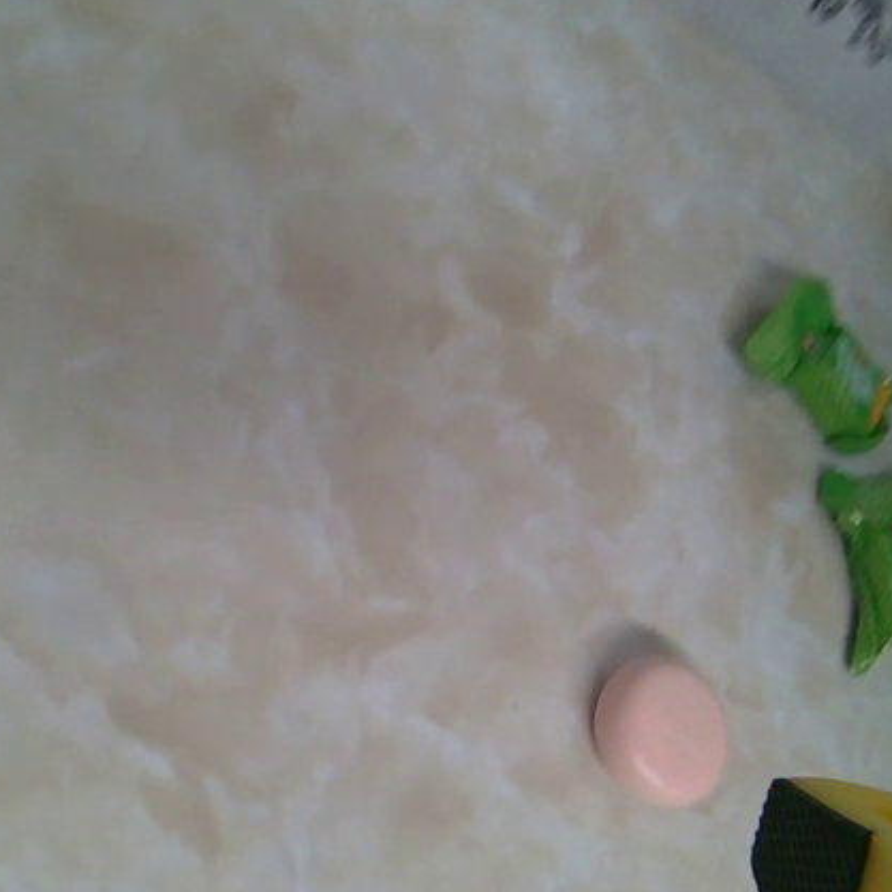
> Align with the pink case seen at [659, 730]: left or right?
right
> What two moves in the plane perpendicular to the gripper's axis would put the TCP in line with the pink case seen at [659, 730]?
right by 4 in / down by 5 in
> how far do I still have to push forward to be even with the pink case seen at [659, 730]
approx. 6 in
